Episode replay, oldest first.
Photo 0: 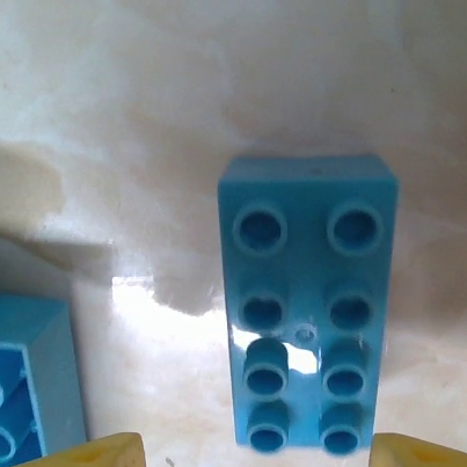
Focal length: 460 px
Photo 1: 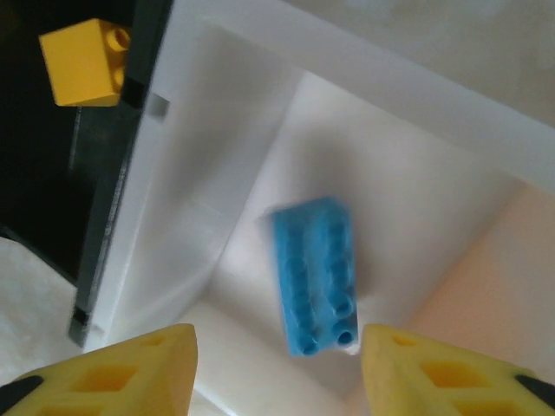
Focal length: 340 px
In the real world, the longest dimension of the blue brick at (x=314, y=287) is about 6.0 centimeters.
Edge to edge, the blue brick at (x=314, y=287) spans 2.9 centimeters.
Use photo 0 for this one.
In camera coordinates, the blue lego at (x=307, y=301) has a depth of 8.8 centimeters.
